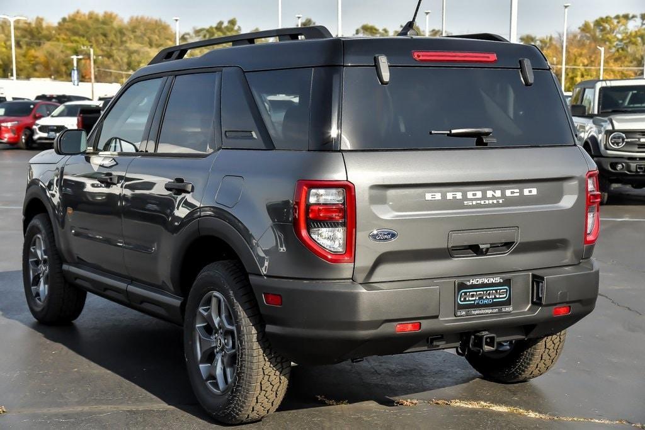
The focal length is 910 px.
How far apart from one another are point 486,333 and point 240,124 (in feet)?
5.34

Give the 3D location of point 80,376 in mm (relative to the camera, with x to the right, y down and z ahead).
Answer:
(-1478, 987, 5574)

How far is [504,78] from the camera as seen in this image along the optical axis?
183 inches

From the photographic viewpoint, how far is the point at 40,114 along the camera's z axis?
107 ft

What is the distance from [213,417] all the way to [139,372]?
113cm

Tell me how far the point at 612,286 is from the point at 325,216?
5.19 meters

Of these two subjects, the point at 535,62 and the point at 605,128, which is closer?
the point at 535,62

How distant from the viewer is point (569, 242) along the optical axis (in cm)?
462

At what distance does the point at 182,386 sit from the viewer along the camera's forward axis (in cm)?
536

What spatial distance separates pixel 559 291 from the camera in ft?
14.8

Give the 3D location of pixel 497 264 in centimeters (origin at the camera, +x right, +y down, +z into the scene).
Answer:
(84, 24, 438)

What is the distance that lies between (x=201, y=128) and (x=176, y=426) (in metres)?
1.60

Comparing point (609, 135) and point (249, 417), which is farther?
point (609, 135)

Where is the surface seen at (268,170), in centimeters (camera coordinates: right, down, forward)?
(-26, -21, 430)

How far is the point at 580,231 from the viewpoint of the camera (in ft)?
15.3

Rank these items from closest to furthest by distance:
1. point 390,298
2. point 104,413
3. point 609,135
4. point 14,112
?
point 390,298 → point 104,413 → point 609,135 → point 14,112

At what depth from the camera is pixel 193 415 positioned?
4.82 metres

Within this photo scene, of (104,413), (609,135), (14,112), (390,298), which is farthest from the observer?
(14,112)

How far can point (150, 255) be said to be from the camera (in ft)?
17.3

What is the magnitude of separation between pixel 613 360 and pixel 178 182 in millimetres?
3077

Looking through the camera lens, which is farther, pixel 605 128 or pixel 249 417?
pixel 605 128

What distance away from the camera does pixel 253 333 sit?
14.5ft

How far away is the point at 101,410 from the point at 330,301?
63.8 inches
